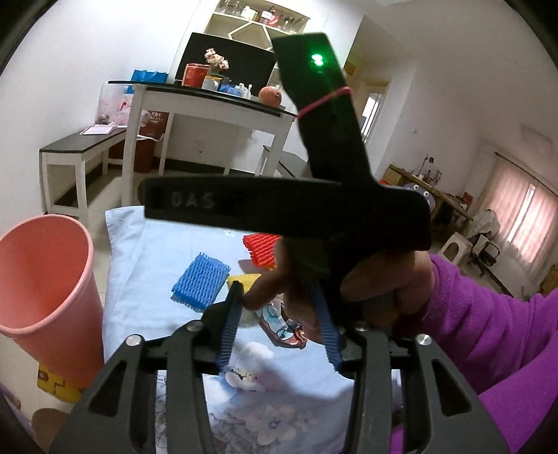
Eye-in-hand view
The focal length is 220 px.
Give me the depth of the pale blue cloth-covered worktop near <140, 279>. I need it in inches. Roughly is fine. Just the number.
9
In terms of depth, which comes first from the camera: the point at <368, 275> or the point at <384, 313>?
point at <368, 275>
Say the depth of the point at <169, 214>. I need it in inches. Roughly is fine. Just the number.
3
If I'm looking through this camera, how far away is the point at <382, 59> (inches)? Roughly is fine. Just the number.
89
